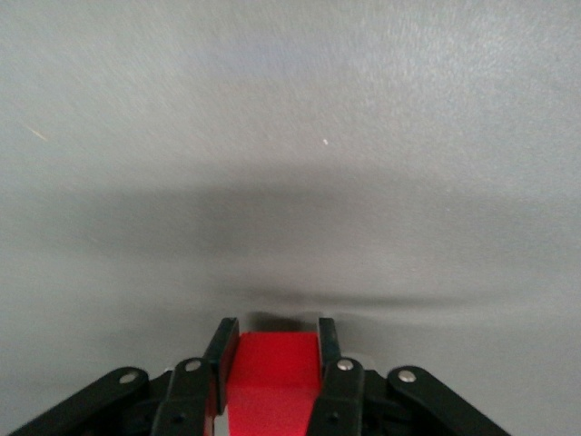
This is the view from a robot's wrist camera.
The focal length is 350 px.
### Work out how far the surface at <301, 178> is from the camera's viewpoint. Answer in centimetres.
14.8 cm

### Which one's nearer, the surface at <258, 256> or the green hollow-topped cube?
green hollow-topped cube not visible

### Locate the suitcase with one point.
no suitcase visible

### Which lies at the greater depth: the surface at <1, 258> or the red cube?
the surface at <1, 258>

